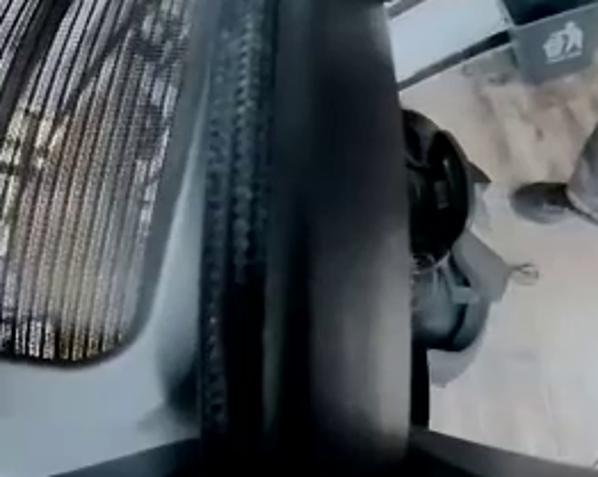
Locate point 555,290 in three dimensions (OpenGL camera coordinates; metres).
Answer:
(0.681, -0.130, -0.771)

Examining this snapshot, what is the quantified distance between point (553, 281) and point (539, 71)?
23.46 inches

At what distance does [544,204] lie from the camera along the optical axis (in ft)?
2.537

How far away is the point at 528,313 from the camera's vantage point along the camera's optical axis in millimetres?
805

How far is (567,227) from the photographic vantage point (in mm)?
781

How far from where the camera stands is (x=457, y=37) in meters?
0.991

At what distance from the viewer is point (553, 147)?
2.728 feet

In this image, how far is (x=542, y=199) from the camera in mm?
781

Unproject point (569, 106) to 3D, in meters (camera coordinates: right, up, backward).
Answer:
(0.779, 0.402, -0.815)

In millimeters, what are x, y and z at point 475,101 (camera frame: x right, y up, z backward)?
(558, 447, -992)

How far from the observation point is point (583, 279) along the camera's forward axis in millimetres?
733

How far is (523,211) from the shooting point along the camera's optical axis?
0.841 metres

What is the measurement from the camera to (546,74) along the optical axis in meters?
0.816
